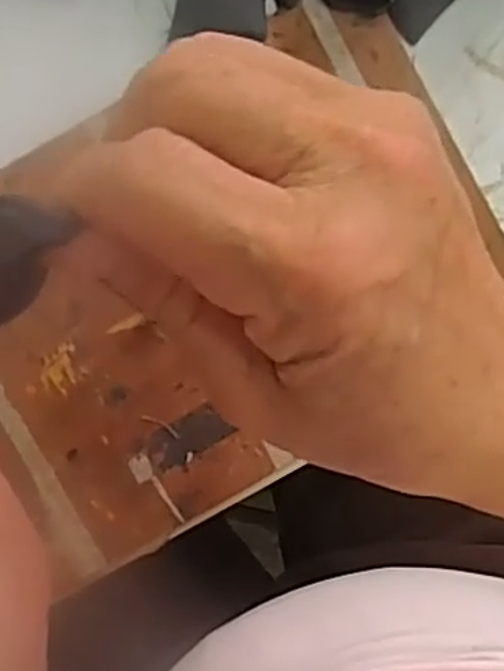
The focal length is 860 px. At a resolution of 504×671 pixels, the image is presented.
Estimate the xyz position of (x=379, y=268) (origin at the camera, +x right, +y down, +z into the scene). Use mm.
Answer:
(21, -11, 144)

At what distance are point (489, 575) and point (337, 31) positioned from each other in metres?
0.254

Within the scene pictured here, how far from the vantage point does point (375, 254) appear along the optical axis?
0.144 metres

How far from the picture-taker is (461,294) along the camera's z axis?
0.167 meters

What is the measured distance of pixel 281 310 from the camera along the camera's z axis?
0.479 ft

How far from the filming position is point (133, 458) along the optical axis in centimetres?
38.1

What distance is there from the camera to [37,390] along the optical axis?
381 mm

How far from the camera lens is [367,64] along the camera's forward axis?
39.4 centimetres

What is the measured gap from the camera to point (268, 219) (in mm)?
145

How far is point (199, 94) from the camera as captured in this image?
0.514 ft

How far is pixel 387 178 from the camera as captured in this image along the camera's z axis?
0.151 meters

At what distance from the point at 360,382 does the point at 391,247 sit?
2.5 cm

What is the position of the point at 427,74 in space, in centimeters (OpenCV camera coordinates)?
(7.9, -11.7, 40.6)

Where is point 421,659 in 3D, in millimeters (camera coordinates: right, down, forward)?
(68, 131, 338)
